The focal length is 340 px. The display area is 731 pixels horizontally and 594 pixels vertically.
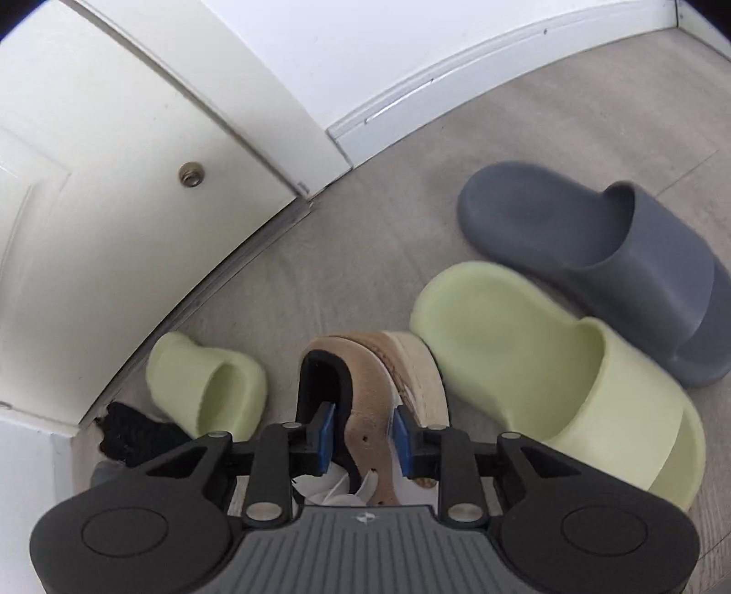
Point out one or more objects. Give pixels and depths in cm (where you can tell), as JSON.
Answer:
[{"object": "tan Jordan sneaker", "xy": [366, 393]}, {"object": "white door", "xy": [114, 206], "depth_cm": 29.7}, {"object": "grey slide", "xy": [608, 261], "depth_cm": 15.9}, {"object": "green slide", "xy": [562, 379], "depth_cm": 18.0}]

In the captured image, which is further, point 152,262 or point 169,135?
point 152,262

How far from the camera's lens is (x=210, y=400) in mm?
318

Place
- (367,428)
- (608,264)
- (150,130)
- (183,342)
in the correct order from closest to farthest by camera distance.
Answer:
(367,428), (608,264), (150,130), (183,342)

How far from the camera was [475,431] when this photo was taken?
21.9cm

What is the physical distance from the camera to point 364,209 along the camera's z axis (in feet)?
1.137

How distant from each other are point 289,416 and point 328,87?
1.116 feet

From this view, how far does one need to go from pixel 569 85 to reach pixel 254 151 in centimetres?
37.5

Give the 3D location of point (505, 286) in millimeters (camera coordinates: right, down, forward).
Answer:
(92, -29, 215)

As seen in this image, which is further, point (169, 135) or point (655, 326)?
point (169, 135)

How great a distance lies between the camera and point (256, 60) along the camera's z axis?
9.58 inches

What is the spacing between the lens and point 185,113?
0.256 meters

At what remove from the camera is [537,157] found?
0.859 ft

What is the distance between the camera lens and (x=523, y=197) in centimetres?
23.4

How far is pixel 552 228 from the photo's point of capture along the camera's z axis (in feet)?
0.704

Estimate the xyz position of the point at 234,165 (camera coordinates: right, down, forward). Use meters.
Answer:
(-0.151, -0.184, 0.330)

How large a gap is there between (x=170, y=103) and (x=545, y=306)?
377 mm

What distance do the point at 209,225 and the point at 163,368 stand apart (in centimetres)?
18.5
